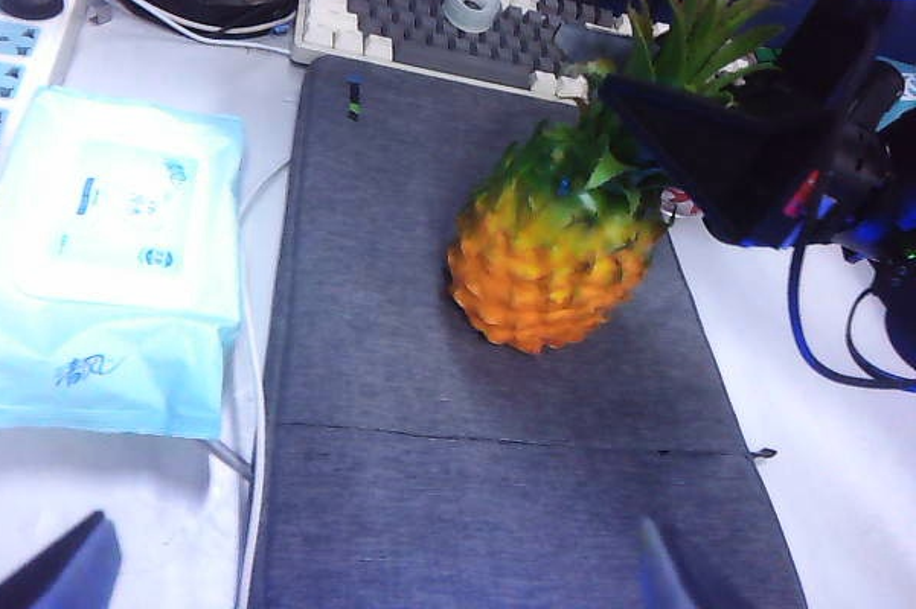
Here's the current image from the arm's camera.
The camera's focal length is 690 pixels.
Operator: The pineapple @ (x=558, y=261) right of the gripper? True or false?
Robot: true
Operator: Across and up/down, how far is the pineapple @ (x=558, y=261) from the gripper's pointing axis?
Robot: 2.6 inches to the right; 3.7 inches down
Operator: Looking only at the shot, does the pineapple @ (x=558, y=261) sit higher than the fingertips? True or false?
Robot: true
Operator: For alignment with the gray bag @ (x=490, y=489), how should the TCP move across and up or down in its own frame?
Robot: 1.2 inches to the right; 7.3 inches down
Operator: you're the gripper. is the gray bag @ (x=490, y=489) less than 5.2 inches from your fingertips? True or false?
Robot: false
